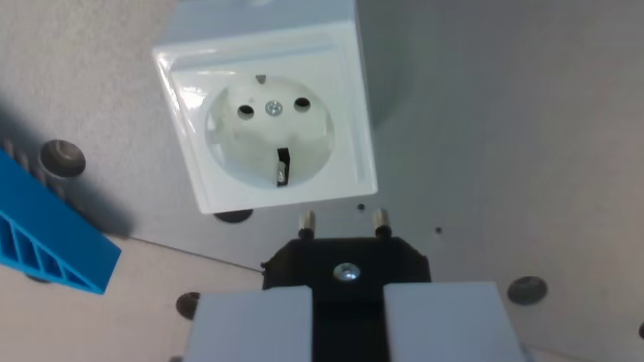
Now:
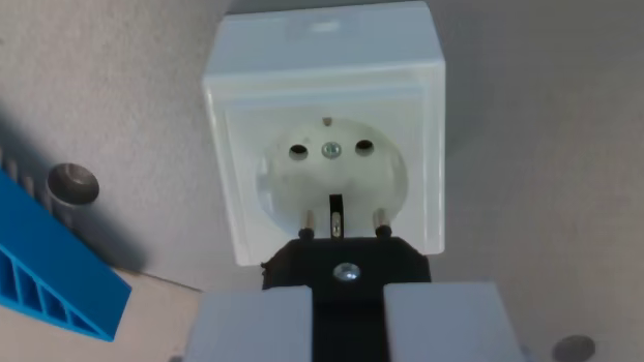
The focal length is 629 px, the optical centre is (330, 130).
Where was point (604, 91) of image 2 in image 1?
[521, 47]
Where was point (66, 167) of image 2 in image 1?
[57, 144]
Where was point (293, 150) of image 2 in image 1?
[241, 110]
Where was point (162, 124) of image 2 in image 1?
[134, 100]
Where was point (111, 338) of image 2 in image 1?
[102, 291]
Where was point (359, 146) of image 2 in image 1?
[298, 103]
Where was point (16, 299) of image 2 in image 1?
[16, 258]
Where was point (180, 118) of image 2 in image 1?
[150, 93]
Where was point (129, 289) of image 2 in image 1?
[119, 251]
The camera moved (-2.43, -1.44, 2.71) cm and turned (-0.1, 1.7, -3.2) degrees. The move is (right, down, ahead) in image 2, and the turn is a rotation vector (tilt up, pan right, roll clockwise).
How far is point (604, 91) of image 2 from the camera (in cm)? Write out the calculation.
Match in image 1: (521, 47)
Lens distortion: small
With the camera's turn undone = (521, 47) rotated by (0.1, -1.7, 3.2) degrees = (505, 57)
Shift in x = 505 - 604 = -99 px
Pixels from centre = 505 - 330 = 175 px
Depth = (focal length * move right - pixels from centre * move ahead) / shift = (629 * (-2.43) - 175 * 2.71) / (-99) = (-1528.47 - 474.25) / (-99) = -2002.72 / (-99) = 20.2 cm
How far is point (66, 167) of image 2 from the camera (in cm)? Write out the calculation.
Match in image 1: (57, 144)
Lens distortion: small
With the camera's turn undone = (57, 144) rotated by (0.1, -1.7, 3.2) degrees = (34, 127)
Shift in y = 127 - 167 = -40 px
Pixels from centre = 127 - 130 = -3 px
Depth = (focal length * move down - pixels from centre * move ahead) / shift = (629 * (-1.44) - (-3) * 2.71) / (-40) = (-905.76 - (-8.13)) / (-40) = -897.63 / (-40) = 22.4 cm
